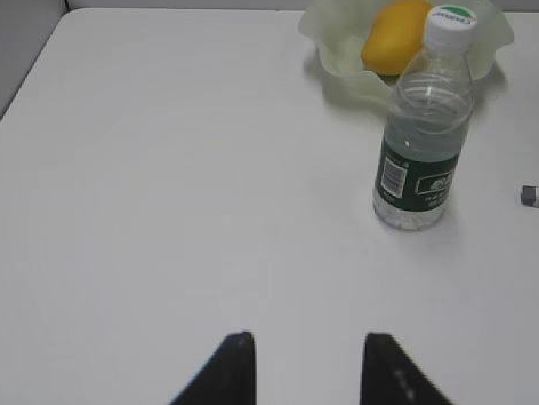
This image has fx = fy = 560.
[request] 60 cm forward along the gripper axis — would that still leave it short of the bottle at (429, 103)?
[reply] no
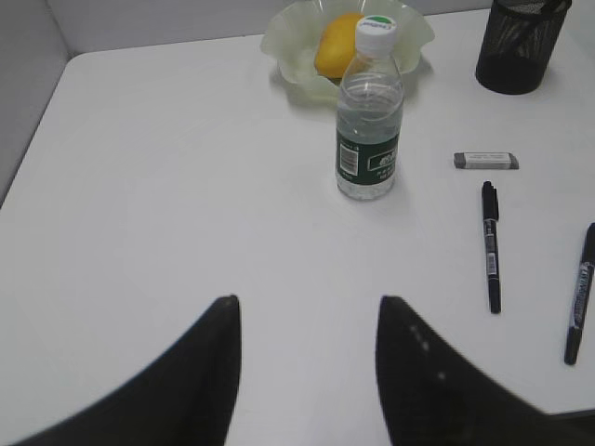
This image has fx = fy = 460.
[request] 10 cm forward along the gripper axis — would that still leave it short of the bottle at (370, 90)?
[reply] yes
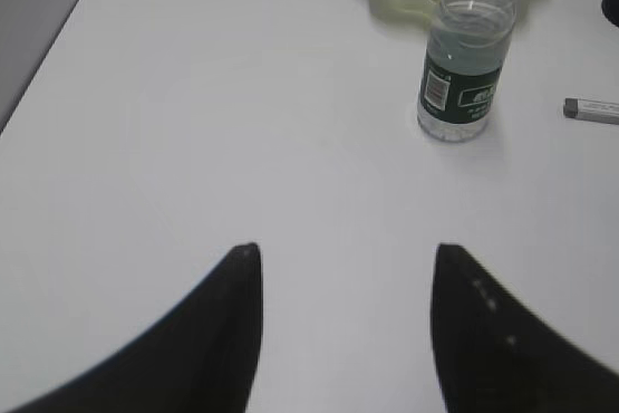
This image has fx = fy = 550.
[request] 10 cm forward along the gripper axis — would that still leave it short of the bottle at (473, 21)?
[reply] yes
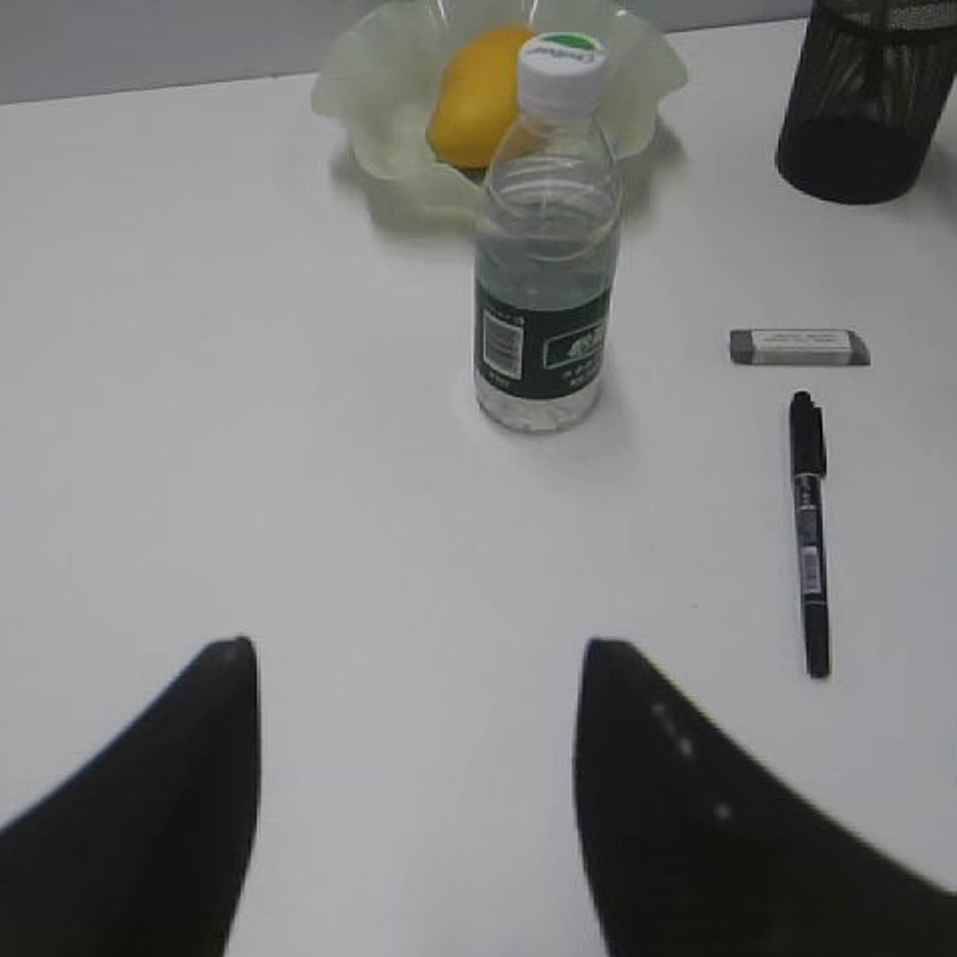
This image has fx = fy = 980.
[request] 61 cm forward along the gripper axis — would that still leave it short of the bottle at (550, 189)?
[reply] no
